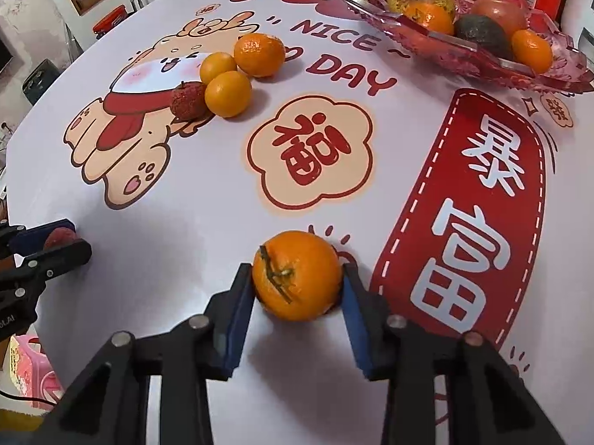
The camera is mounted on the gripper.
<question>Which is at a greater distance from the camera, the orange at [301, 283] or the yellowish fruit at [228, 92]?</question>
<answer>the yellowish fruit</answer>
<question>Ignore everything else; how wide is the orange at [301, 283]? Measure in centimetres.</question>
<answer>3.7 centimetres</answer>
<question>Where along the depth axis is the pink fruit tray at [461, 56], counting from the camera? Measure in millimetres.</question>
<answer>121 millimetres</answer>
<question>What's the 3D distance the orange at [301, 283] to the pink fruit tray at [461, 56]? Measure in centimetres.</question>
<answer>15.5 centimetres</answer>
